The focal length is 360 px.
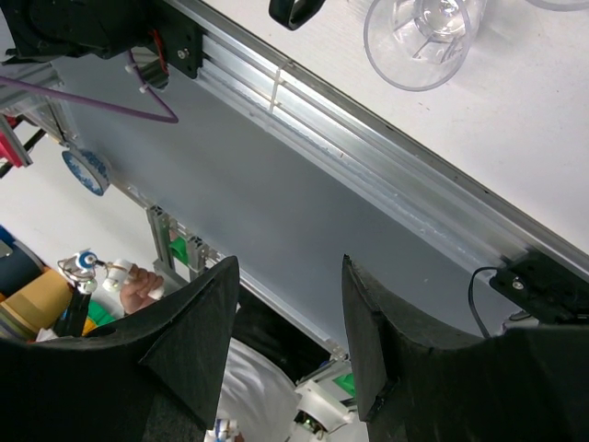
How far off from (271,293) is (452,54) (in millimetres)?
623

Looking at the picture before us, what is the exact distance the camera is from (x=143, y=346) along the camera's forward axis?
0.063 metres

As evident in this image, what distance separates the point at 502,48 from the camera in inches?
9.82

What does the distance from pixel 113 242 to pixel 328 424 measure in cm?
163.6

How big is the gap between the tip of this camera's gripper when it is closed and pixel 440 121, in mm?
229

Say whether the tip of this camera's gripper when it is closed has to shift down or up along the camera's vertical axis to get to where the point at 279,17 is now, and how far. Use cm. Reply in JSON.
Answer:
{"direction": "up", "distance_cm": 14.1}

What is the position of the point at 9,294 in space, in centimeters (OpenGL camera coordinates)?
(-177.2, -45.4, -216.7)

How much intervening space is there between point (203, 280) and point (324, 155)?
1.052 feet

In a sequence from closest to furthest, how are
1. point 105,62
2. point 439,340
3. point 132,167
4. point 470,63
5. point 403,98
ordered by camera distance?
point 439,340 → point 470,63 → point 403,98 → point 105,62 → point 132,167

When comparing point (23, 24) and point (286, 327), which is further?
point (286, 327)

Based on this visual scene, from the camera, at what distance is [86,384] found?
0.166ft

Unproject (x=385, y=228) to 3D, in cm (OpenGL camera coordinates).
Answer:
(10.1, -1.1, -43.6)

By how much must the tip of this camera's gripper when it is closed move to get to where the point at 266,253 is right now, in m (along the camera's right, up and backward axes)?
(-0.059, -0.045, -0.520)

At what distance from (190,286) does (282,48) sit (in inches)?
12.24

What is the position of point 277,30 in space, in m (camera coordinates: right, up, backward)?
(-0.023, 0.181, -0.345)

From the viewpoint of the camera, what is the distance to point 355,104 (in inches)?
13.73

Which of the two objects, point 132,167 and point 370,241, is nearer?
point 370,241

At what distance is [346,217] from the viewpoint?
0.464 m

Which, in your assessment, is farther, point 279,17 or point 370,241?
point 370,241

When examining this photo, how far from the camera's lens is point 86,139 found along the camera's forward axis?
0.805 m

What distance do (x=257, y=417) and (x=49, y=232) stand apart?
6.468 feet

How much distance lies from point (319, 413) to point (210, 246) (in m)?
0.538

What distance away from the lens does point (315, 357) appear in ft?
3.342

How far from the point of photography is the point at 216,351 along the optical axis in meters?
0.111

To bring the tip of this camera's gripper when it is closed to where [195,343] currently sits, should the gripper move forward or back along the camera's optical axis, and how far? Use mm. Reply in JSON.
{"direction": "back", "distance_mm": 59}

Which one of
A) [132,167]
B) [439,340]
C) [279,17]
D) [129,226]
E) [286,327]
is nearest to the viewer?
[439,340]

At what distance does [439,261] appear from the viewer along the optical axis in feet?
1.377
